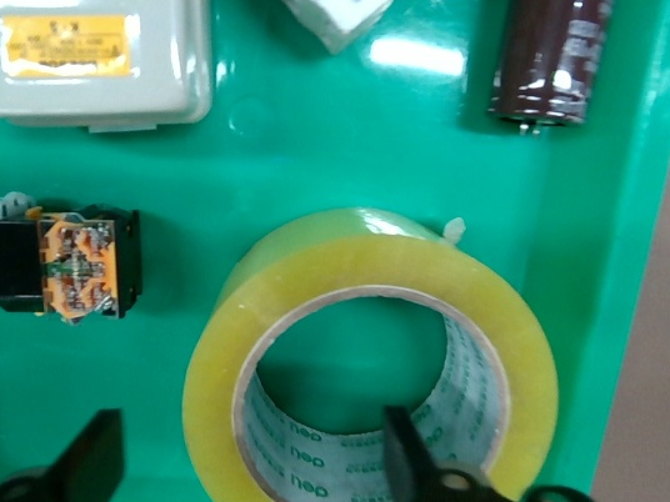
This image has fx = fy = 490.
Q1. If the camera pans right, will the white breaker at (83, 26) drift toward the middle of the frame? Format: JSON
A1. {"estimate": "no"}

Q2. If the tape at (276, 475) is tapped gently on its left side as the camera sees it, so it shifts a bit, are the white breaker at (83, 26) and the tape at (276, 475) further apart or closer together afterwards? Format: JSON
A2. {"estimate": "further apart"}

